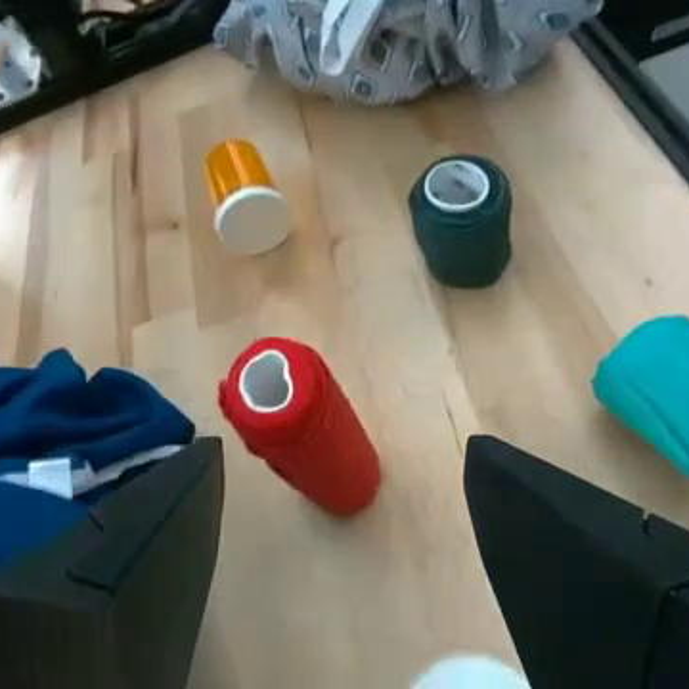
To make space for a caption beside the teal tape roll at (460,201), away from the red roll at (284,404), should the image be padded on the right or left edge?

right

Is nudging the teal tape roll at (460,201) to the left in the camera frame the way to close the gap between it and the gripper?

yes

